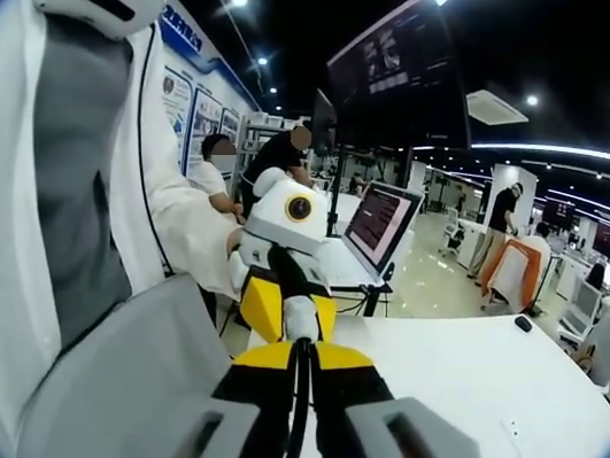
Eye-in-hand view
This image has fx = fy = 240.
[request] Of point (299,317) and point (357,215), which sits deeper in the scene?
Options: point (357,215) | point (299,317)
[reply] point (357,215)
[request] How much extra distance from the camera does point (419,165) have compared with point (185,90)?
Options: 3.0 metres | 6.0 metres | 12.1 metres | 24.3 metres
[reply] 3.0 metres
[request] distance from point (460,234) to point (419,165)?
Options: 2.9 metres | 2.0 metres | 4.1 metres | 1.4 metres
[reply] 2.0 metres
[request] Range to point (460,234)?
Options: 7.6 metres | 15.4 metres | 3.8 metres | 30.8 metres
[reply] 3.8 metres
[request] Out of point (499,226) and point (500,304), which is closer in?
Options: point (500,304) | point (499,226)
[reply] point (500,304)
